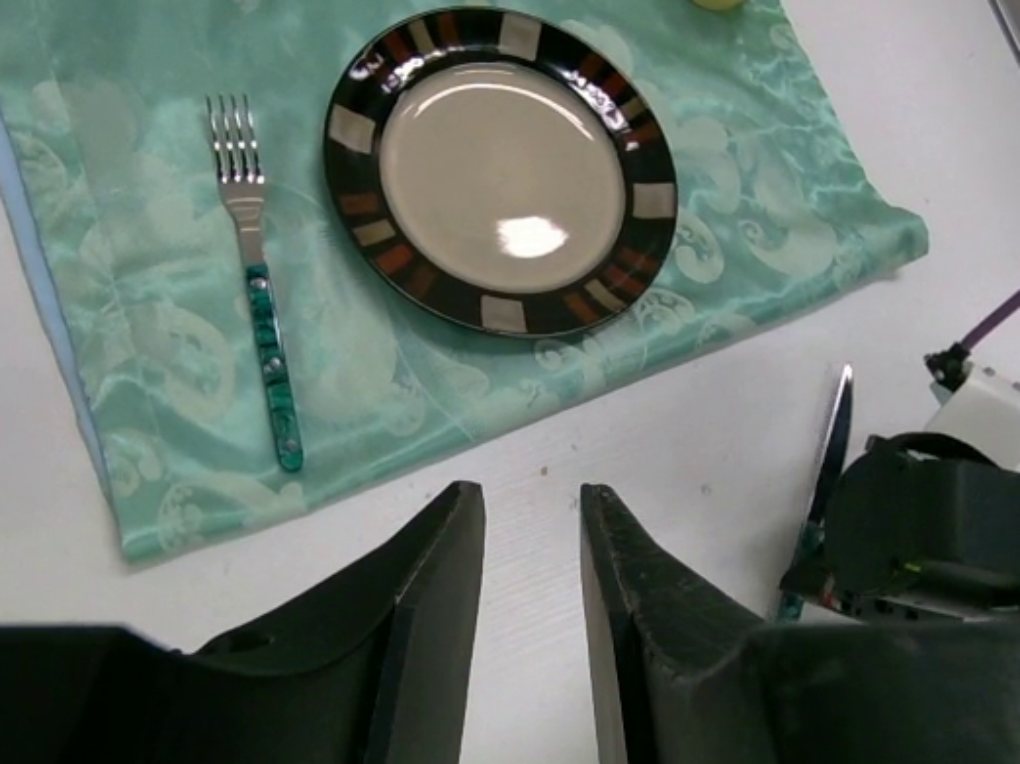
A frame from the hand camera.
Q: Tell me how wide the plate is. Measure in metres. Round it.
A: 0.22
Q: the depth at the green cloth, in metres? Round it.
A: 0.43
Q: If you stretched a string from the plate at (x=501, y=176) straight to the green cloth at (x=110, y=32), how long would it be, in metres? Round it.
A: 0.23
